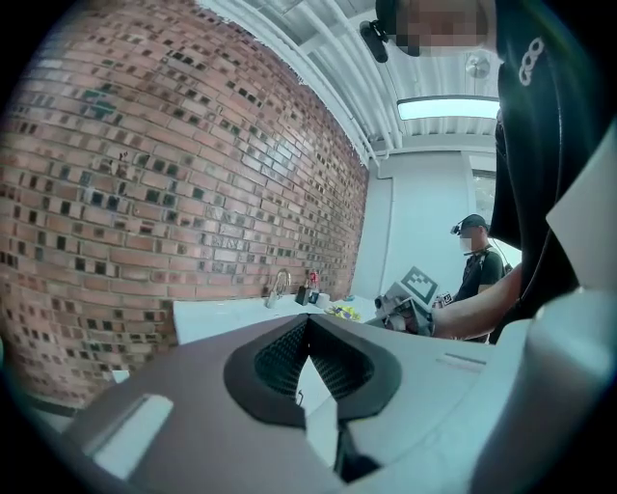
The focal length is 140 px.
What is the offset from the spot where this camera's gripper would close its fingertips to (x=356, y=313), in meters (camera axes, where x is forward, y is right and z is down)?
(0.814, 0.311, 0.418)

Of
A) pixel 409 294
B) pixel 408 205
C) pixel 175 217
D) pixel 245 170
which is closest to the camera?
pixel 409 294

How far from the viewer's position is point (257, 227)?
76.5 centimetres

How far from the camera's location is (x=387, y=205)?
181.8 centimetres

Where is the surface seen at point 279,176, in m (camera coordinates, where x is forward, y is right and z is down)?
(0.820, -0.185, -0.413)

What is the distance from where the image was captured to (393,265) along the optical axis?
1.65m

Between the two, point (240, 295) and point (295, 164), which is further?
point (295, 164)

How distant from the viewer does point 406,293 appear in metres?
0.18

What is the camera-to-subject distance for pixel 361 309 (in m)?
1.20

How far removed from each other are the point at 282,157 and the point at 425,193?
177.4cm

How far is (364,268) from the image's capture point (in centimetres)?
187.7

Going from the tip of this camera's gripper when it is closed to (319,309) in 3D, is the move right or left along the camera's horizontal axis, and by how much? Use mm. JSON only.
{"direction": "right", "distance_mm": 63}

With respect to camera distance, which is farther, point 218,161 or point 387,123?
point 387,123

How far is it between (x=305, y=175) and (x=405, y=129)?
1.80 meters

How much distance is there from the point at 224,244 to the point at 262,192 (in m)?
0.34

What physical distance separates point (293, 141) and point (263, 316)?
109.4cm

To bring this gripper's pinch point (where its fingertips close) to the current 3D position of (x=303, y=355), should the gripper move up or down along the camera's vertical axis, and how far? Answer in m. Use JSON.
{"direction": "down", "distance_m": 0.030}

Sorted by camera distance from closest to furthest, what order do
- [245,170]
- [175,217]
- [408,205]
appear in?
[175,217], [245,170], [408,205]

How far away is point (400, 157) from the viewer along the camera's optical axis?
5.666 ft

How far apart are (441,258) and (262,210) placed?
6.159 ft

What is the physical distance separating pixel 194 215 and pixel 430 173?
2.42m

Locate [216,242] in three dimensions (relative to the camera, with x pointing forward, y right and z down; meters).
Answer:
(0.604, -0.429, -0.010)

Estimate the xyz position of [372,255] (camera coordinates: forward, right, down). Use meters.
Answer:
(1.843, 0.832, 0.139)

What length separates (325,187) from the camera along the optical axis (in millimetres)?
1195

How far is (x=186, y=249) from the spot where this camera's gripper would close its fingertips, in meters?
0.66

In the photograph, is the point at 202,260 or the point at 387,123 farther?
the point at 387,123

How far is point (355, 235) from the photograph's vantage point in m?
1.82
